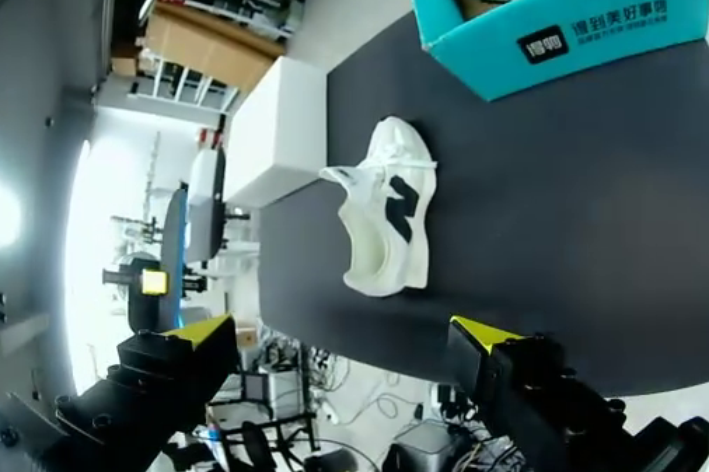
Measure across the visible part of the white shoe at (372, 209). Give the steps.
Actual size ~ 14.2 cm
Edge pixels: (340, 216), (430, 197)
Apparent size = sqrt((430 - 340)**2 + (216 - 197)**2) = 92 px
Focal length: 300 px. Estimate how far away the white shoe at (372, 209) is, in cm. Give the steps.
Depth = focal length * actual size / apparent size = 300 * 14.2 / 92 = 46.3 cm
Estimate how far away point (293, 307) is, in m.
0.75
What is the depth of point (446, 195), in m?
0.43
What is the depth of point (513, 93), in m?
0.34
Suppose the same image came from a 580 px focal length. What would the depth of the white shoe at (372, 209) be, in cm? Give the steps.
Depth = focal length * actual size / apparent size = 580 * 14.2 / 92 = 89.5 cm
